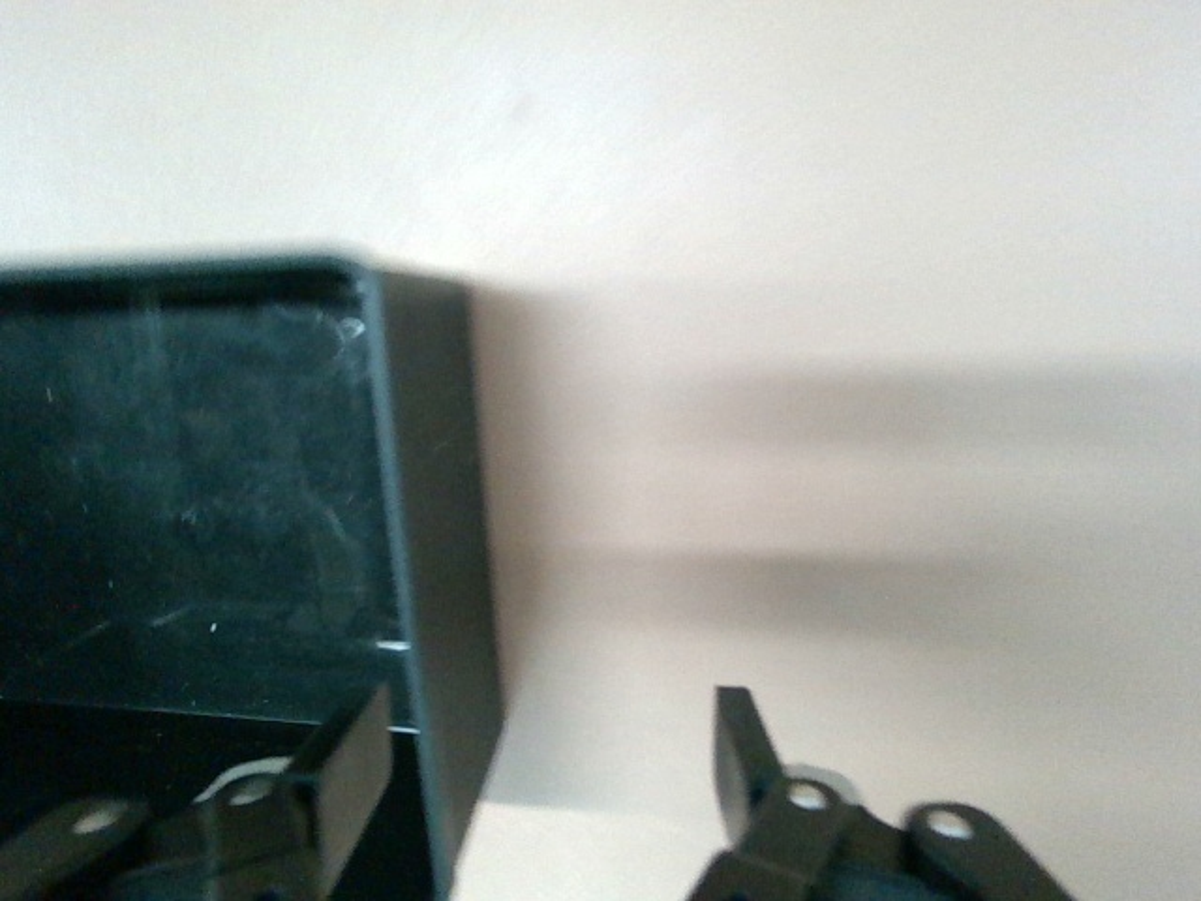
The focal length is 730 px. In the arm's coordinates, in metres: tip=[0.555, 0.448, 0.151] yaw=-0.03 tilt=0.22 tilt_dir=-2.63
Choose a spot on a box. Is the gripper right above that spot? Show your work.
Box: pixel (244, 543)
Where the gripper would land: (643, 511)
Error right in the image ≈ -0.184 m
Error up in the image ≈ -0.021 m
Image right, in the arm's axes = (cos(yaw), sin(yaw)) = (cos(-0.03), sin(-0.03)) = (1.000, -0.030)
Image up, in the arm's axes = (-sin(yaw), cos(yaw)) = (0.030, 1.000)
Move = error right * image right + error up * image up = -0.184 * (1.000, -0.030) + (-0.021) * (0.030, 1.000) = (-0.185, -0.015) m
New position = tip + move = (0.555, 0.448) + (-0.185, -0.015) = (0.370, 0.433) m
Distance to move = sqrt((-0.185)^2 + (-0.015)^2) = 0.186 m
Lined up (within 0.02 m)? 0.186 >= 0.02, so no
